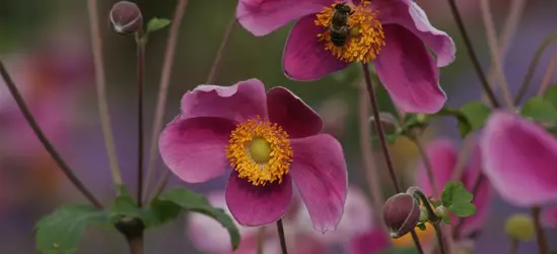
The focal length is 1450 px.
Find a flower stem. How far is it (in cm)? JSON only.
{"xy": [140, 113], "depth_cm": 49.7}
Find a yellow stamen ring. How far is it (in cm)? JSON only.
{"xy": [260, 151], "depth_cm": 44.0}
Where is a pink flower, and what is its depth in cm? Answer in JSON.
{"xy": [257, 152], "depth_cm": 44.1}
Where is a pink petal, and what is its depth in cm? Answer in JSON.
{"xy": [321, 179], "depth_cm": 43.6}
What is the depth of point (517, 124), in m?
0.358
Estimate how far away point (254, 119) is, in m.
0.444
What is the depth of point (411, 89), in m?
0.439
